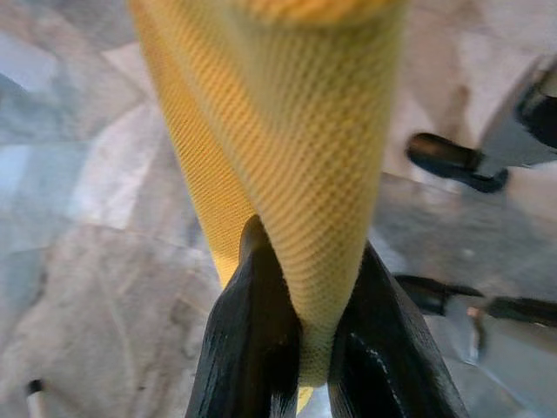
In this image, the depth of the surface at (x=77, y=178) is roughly 77.5 cm.
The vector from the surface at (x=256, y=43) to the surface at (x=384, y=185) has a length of 64.6 cm.
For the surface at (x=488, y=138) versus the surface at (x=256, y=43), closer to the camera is the surface at (x=256, y=43).
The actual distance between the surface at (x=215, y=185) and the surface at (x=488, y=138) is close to 45.7 cm.
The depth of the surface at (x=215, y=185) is 11.6 cm.
